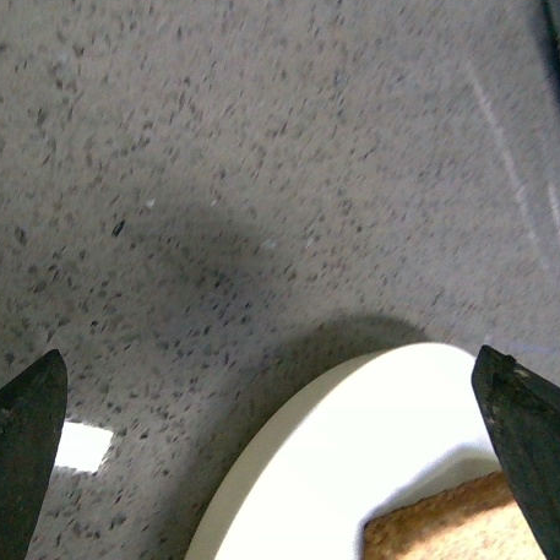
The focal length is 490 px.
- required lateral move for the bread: right
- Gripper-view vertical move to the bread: down
